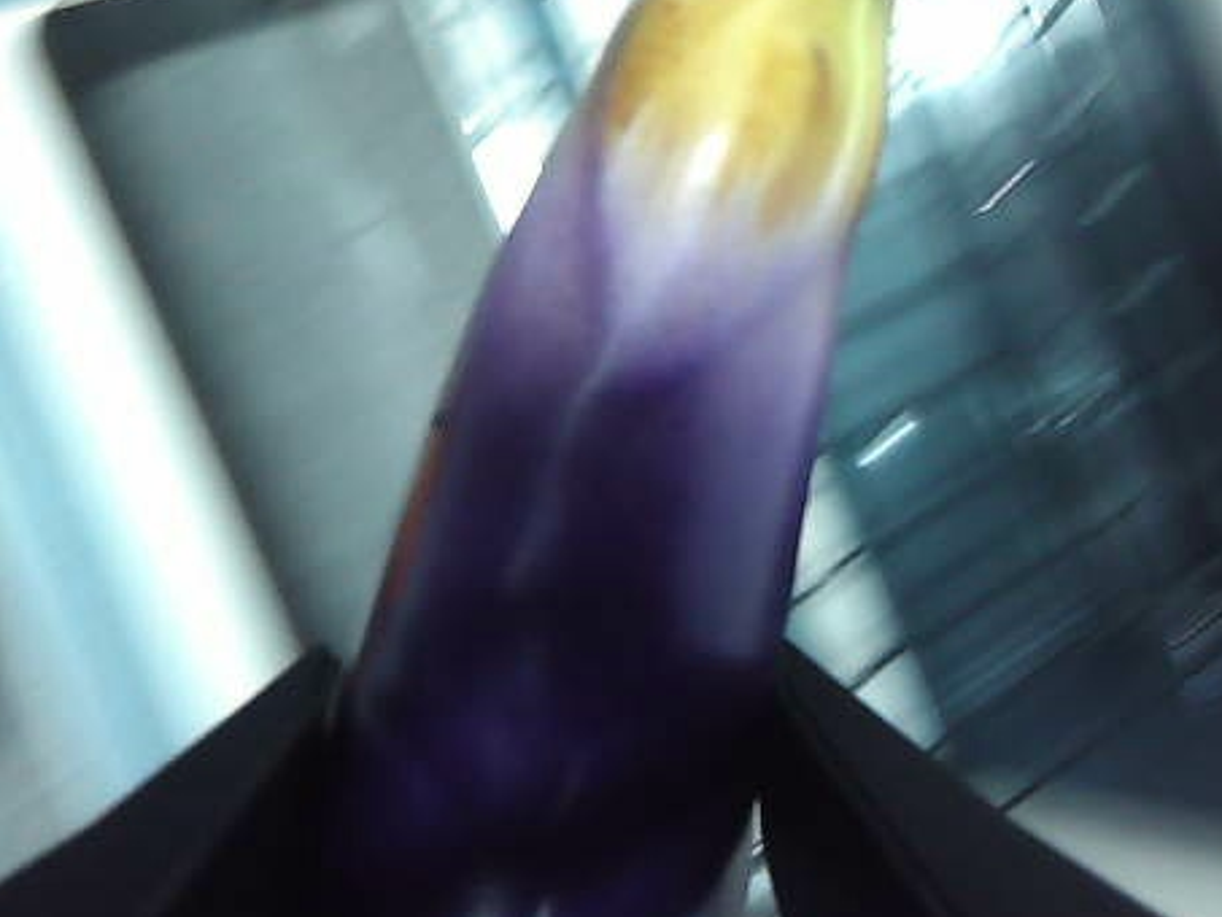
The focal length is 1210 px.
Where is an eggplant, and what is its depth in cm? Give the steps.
Location: (559, 689)
Opposite edges: (453, 378), (816, 445)
Size in pixels = √((816 - 453)² + (445 - 378)²) = 369 px
Physical size ≈ 2.9 cm
Distance from the camera = focal length · physical size / size in pixels = 1210 · 2.9 / 369 = 9.5 cm
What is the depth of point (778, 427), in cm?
9.4
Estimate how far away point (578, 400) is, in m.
0.088
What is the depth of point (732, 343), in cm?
9.1
